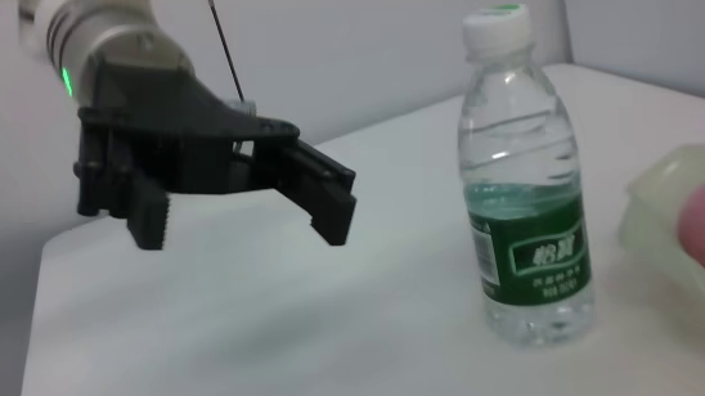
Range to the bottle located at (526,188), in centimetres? 38.3 centimetres from the camera.
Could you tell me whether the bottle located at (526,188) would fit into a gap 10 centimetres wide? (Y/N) Y
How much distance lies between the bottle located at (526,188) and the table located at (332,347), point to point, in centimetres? I get 16.1 centimetres.
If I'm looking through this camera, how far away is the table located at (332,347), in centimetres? It's roughly 47.8 centimetres from the lens.
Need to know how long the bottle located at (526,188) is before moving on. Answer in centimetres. close to 17.5 centimetres
